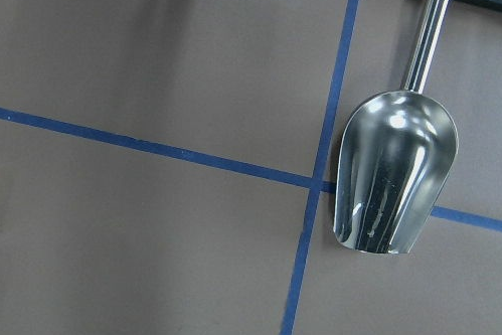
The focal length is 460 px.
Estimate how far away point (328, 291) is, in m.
0.42
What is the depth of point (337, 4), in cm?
44.7
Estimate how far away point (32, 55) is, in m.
0.43
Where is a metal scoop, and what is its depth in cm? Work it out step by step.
Pixel: (399, 138)
Endpoints: (364, 102), (456, 140)
Size in the image = √((456 - 364)² + (140 - 102)²) = 100 px
Real size ≈ 8.5 cm
Depth = focal length × real size / size in the image = 460 × 8.5 / 100 = 39.1 cm
